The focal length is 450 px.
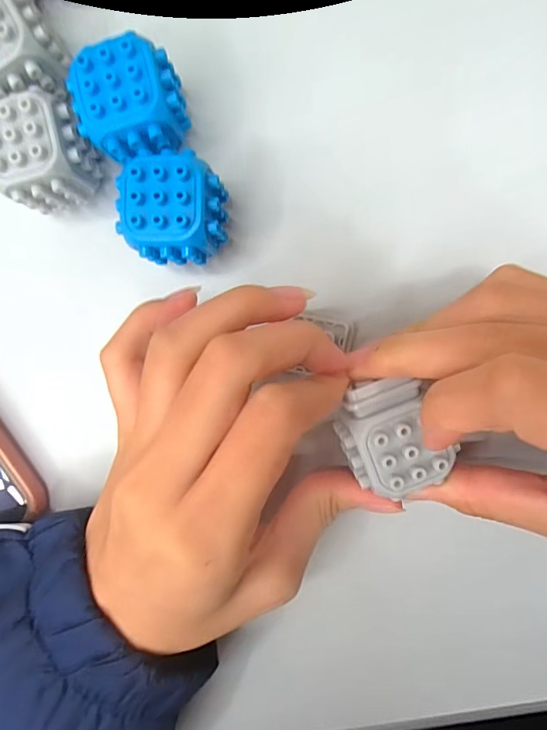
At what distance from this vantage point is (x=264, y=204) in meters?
0.18

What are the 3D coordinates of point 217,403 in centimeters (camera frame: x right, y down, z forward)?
(-1.5, 1.0, 12.3)

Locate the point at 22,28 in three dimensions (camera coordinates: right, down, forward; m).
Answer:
(-0.088, -0.118, 0.158)

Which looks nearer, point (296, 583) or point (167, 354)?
point (167, 354)

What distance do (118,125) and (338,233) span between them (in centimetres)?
9.0

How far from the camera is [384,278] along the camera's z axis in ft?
0.59

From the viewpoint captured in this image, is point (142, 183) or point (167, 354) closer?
point (167, 354)

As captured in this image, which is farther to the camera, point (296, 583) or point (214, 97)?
point (214, 97)

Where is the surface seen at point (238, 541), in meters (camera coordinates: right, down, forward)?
(-0.010, 0.048, 0.123)

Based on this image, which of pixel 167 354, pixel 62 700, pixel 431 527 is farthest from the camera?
pixel 431 527

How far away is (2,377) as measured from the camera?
8.17 inches

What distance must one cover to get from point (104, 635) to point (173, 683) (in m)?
0.03

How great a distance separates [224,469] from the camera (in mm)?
121

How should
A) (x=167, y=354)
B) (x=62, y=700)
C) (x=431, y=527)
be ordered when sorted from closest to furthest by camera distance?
(x=167, y=354) → (x=62, y=700) → (x=431, y=527)

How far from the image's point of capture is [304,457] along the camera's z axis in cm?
18.9

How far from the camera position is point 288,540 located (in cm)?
15.6

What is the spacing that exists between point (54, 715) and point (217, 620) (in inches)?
2.52

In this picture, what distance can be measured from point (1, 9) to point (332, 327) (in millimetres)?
162

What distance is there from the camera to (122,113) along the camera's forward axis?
6.14 inches

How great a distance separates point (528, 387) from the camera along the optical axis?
10.1 cm

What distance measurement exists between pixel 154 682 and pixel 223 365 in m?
0.11

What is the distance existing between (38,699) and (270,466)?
118mm

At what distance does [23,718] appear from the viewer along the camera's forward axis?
15.1 centimetres
